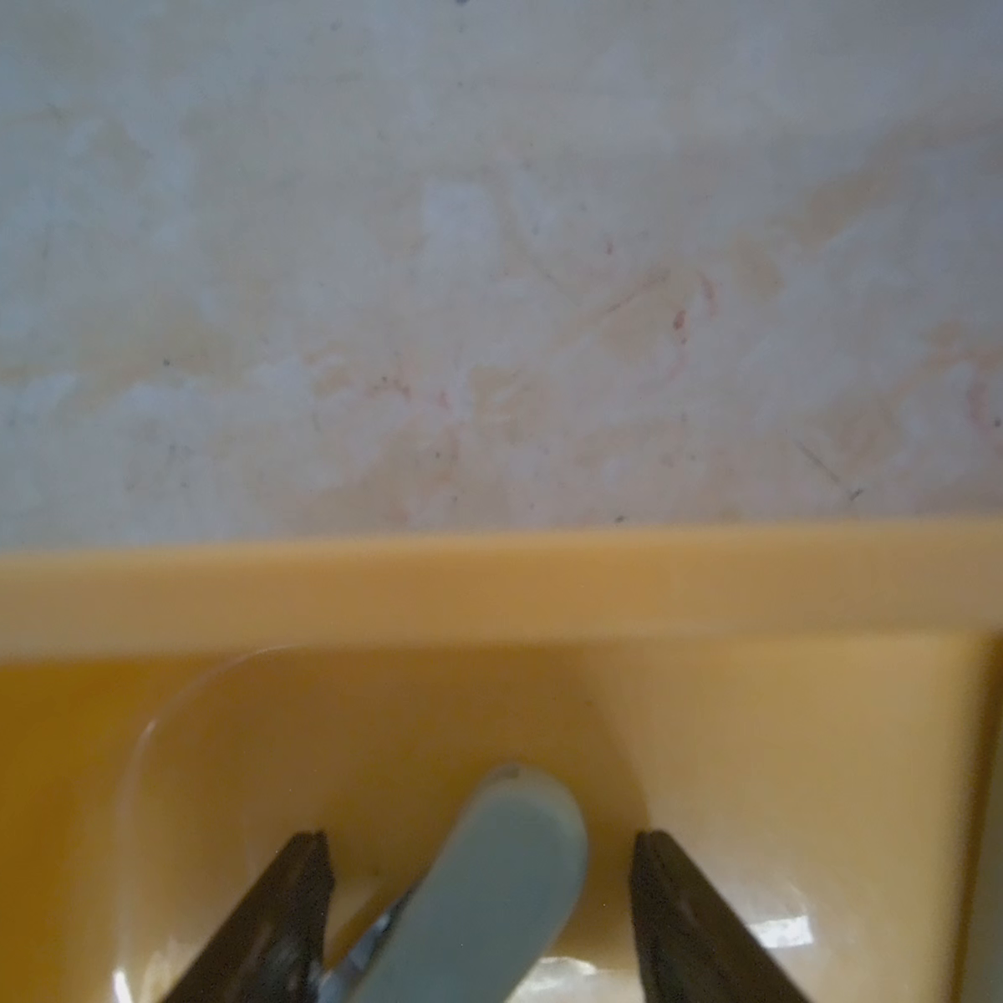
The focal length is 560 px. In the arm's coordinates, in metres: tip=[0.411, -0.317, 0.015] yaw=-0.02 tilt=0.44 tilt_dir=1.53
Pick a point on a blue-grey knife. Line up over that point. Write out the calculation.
Blue-grey knife: pixel (499, 904)
Going straight down, the gripper lands at: (453, 834)
Error right in the picture ≈ 0.007 m
Error up in the picture ≈ -0.002 m
Picture right, in the arm's axes = (cos(yaw), sin(yaw)) = (cos(-0.02), sin(-0.02)) = (1.000, -0.020)
Picture up, in the arm's axes = (-sin(yaw), cos(yaw)) = (0.020, 1.000)
Move = error right × picture right + error up × picture up = 0.007 × (1.000, -0.020) + (-0.002) × (0.020, 1.000) = (0.007, -0.002) m
Target = tip + move = (0.411, -0.317) + (0.007, -0.002) = (0.418, -0.319) m
Length of the move = √(0.007² + (-0.002)²) = 0.007 m
Lined up to begin with (within 0.02 m)? 0.007 < 0.02, so yes
